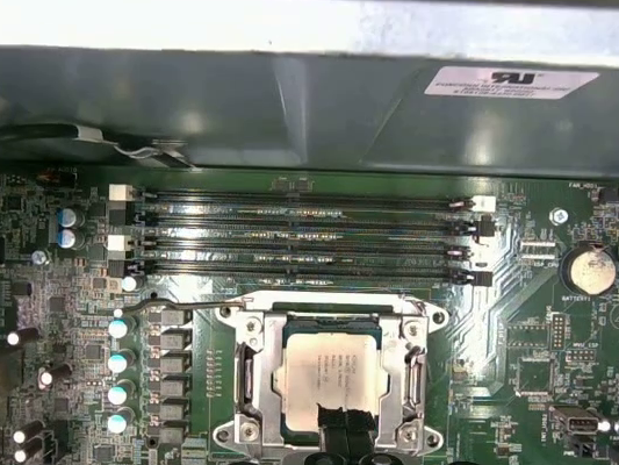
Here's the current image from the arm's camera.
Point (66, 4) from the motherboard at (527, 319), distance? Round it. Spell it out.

twenty-one centimetres

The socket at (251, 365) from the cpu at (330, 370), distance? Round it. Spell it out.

three centimetres

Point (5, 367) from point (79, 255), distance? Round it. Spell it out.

six centimetres

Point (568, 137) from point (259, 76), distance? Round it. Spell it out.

ten centimetres

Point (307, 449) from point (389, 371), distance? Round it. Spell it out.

five centimetres

